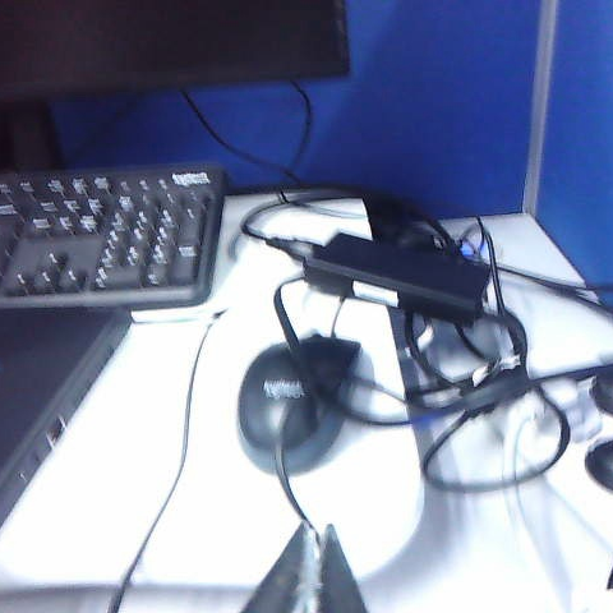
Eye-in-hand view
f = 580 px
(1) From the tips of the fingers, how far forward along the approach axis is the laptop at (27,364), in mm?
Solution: 200 mm
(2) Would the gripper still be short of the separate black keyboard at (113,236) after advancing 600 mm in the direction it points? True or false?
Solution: false
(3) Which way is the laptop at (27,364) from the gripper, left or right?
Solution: left
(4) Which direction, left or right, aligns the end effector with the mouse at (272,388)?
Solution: left
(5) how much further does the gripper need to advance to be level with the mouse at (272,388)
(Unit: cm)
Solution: 16.3 cm
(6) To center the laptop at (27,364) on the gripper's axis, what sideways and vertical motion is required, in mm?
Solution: 190 mm left, then 122 mm down
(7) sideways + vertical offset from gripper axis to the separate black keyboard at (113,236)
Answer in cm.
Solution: 19.9 cm left, then 11.2 cm down
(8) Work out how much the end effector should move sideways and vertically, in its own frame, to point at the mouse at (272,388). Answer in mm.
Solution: 43 mm left, then 107 mm down
